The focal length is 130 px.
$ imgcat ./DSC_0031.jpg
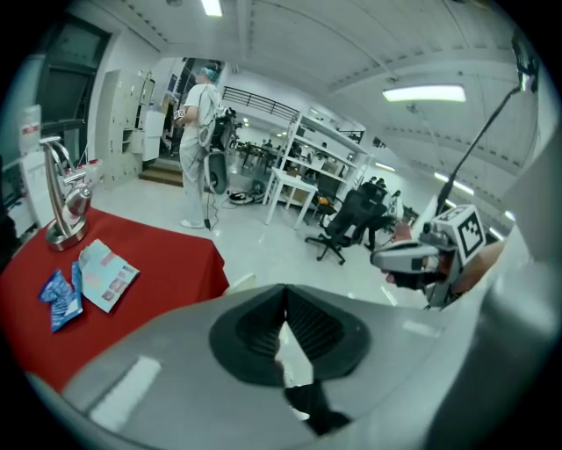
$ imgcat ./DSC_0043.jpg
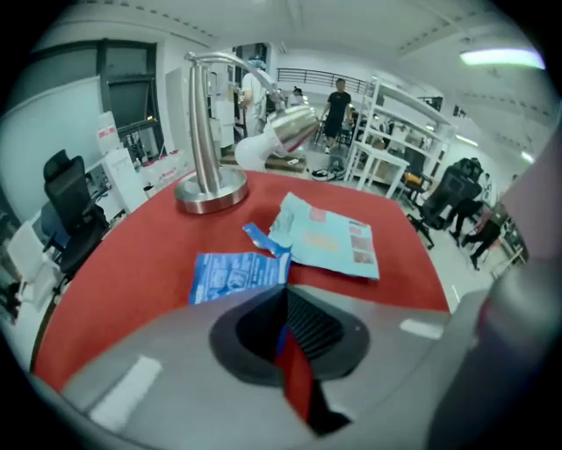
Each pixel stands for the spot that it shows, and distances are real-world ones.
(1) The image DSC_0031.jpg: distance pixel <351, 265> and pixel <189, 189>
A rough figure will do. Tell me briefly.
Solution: Just about 2.4 metres.
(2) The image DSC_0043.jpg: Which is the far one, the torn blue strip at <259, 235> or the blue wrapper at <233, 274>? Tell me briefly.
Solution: The torn blue strip is the farther one.
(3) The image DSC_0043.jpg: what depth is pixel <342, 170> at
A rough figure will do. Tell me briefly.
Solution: About 2.3 metres from the camera.
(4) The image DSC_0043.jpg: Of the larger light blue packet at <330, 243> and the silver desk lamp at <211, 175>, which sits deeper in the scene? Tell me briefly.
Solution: Probably the silver desk lamp.
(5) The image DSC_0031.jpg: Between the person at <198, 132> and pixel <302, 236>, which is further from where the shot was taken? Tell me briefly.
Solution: Pixel <302, 236> is deeper.
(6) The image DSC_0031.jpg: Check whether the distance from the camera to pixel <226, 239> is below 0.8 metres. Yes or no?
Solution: No
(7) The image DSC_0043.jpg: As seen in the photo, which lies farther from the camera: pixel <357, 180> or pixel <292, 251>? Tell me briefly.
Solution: Pixel <357, 180> is the farther one.
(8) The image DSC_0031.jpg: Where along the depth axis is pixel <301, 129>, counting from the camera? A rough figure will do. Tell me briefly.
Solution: Estimated at 2.1 metres.
